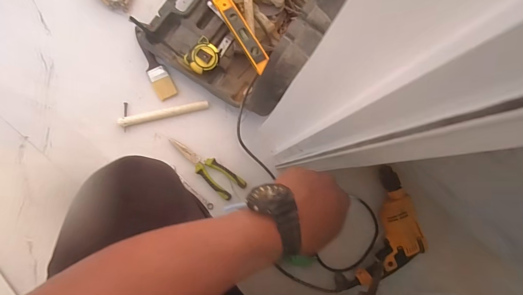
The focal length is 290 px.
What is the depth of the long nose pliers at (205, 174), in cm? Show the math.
Edges: (177, 141), (240, 187)
Physical span across the line of sight ~ 18.2 cm
Span in the image = sqrt((240 - 177)**2 + (187 - 141)**2) = 78 px
Distance from the camera = focal length * physical span / span in the image = 290 * 18.2 / 78 = 67.7 cm
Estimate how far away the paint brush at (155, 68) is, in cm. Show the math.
Edges: (135, 27), (171, 97)
Physical span across the line of sight ~ 18.2 cm
Span in the image = sqrt((171 - 135)**2 + (97 - 27)**2) = 79 px
Distance from the camera = focal length * physical span / span in the image = 290 * 18.2 / 79 = 66.8 cm
